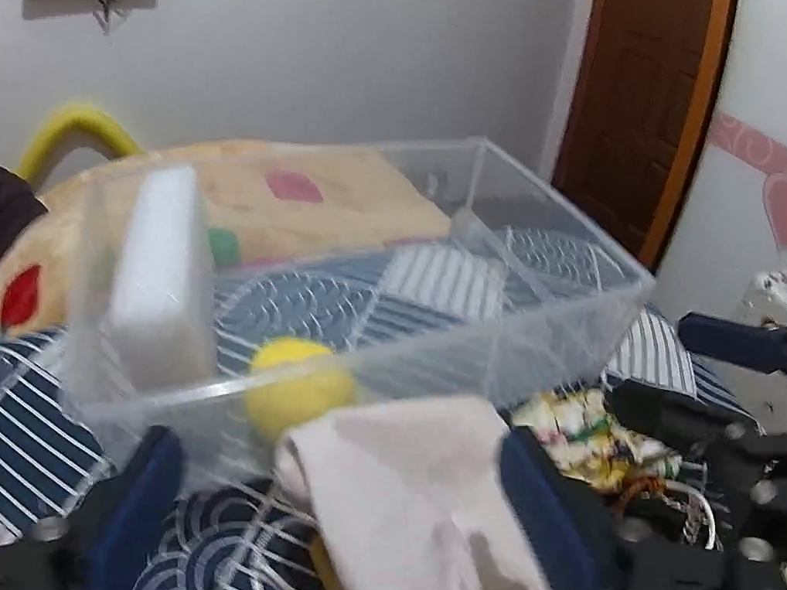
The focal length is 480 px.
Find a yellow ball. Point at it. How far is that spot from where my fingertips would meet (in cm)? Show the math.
Where the fingertips would meet: pixel (340, 431), depth ≈ 13.1 cm
Yellow ball: pixel (298, 388), depth ≈ 15.1 cm
Ahead = object depth - fingertip depth = 15.1 - 13.1 = 2.0 cm
Right of the fingertips ≈ -1.4 cm
Down from the fingertips ≈ -0.9 cm
Total distance = √(ahead² + right² + down²) = √(2.0² + (-1.4)² + (-0.9)²) = 2.6 cm
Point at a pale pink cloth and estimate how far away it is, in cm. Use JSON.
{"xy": [417, 535], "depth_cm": 11.7}
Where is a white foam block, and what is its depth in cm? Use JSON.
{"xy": [161, 288], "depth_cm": 15.7}
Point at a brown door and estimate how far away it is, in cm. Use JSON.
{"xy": [649, 39], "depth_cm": 148.5}
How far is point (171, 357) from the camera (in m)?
0.15
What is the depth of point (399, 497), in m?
0.13
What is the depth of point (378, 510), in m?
0.12
